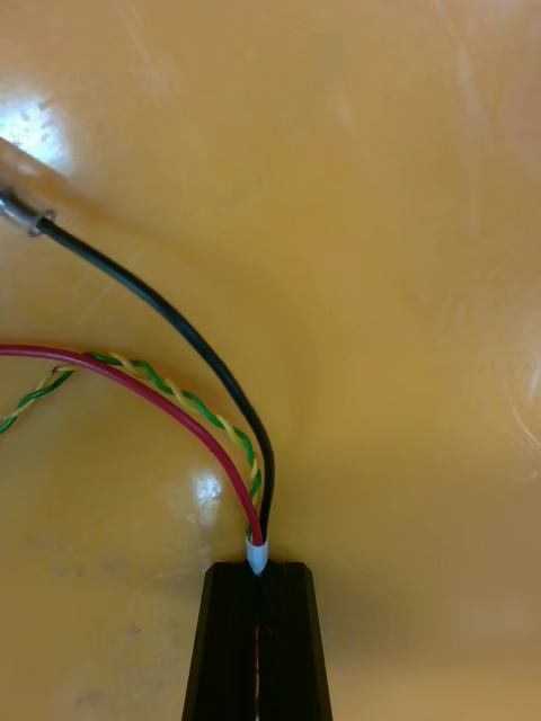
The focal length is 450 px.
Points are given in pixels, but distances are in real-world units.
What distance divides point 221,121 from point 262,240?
0.056ft

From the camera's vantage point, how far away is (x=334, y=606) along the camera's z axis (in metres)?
0.104

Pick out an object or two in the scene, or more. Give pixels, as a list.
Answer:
- cables [234, 471]

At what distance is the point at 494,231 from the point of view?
0.066 meters

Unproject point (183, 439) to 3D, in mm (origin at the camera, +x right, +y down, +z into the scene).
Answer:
(-15, 15, 85)

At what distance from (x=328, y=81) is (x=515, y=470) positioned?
0.076m

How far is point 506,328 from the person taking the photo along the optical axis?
0.073 m

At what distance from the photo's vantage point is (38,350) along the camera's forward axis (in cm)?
7.6

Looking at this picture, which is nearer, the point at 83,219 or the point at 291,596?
the point at 83,219

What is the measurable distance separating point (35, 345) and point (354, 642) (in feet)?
0.335

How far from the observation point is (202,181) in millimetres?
64

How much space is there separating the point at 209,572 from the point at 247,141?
0.087 meters

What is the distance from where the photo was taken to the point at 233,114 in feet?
0.198

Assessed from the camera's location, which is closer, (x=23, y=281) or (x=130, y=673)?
(x=23, y=281)

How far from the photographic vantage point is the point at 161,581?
10.2 centimetres

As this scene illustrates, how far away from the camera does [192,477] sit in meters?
0.088

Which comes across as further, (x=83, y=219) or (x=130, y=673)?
(x=130, y=673)

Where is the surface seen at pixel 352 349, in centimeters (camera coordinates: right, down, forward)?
(1.5, -0.2, 7.5)
